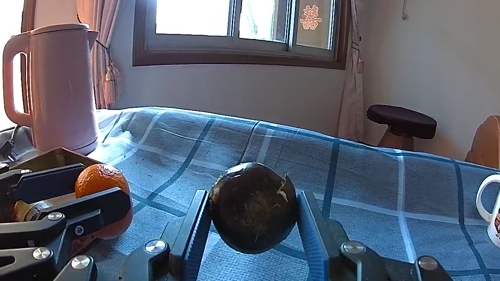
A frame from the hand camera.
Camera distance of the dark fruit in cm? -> 10.7 centimeters
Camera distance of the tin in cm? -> 28.8 centimeters
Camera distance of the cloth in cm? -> 31.9 centimeters
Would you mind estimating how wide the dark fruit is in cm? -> 4.0 centimeters
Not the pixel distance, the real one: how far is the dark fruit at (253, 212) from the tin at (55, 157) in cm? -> 33.4 centimeters
